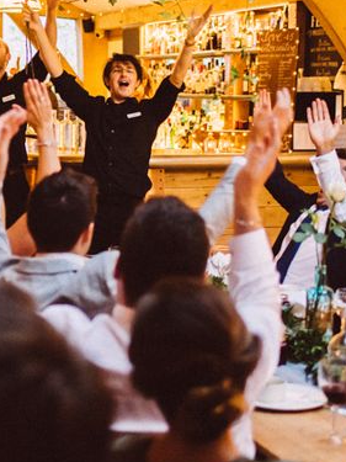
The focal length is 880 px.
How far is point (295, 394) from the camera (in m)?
2.273
